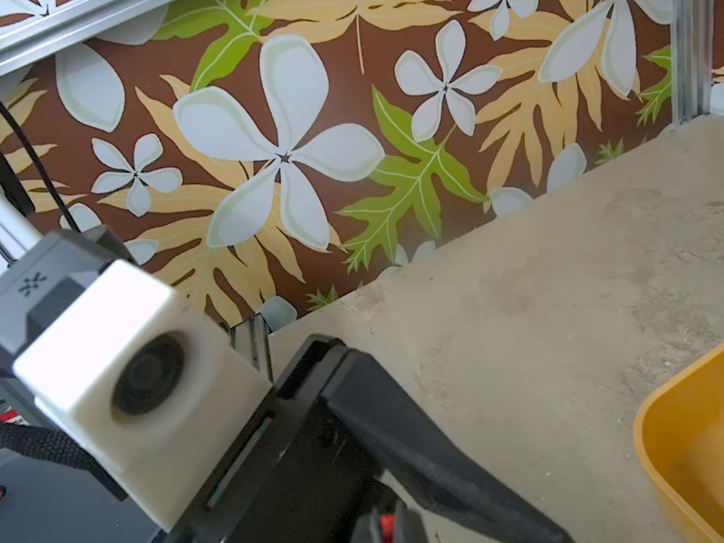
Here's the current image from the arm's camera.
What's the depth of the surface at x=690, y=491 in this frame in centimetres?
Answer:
36.3 centimeters
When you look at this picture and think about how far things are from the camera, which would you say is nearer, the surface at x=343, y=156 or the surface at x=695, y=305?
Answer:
The surface at x=695, y=305
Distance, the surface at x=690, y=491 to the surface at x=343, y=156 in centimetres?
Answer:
49.9 centimeters
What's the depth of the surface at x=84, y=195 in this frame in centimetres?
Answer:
60.6 centimeters
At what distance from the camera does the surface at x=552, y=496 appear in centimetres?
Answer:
40.2 centimeters
